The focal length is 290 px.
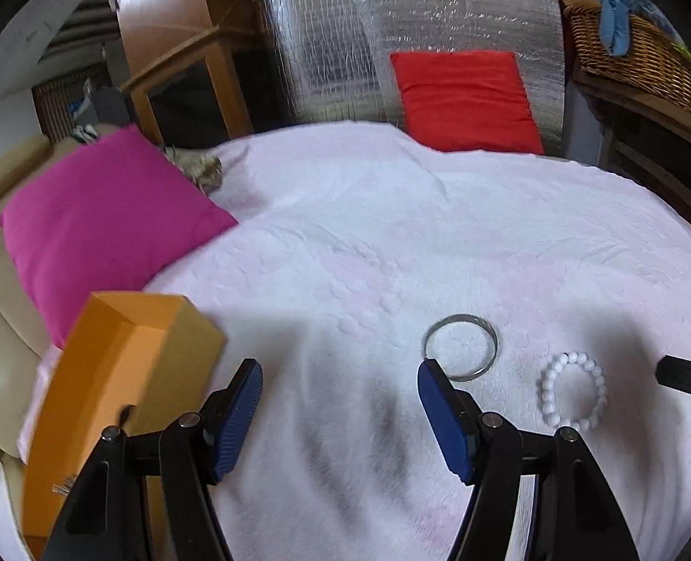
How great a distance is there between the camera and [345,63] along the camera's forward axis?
74.3 centimetres

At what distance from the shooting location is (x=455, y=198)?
1.248 feet

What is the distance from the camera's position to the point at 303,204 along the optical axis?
479mm

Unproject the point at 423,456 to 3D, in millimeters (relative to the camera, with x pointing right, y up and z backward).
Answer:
(50, -110, -149)

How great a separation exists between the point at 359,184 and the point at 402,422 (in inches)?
15.54

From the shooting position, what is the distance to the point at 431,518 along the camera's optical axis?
116 millimetres

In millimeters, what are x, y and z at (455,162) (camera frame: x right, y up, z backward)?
(212, 228, -487)

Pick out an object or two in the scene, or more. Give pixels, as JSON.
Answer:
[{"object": "silver bangle", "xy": [460, 352]}]

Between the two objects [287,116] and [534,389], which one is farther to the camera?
[287,116]

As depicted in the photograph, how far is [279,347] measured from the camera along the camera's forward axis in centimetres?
23.4

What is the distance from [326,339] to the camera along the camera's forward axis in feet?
0.767

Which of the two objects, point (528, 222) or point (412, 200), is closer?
point (528, 222)

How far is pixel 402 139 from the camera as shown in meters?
0.525

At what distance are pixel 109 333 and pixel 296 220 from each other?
12.10 inches

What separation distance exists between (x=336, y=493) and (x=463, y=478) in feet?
0.373

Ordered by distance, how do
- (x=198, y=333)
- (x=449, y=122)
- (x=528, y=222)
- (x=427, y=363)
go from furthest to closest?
(x=449, y=122) > (x=528, y=222) > (x=198, y=333) > (x=427, y=363)

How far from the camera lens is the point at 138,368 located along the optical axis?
0.230 m

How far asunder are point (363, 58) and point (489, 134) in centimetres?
47.8
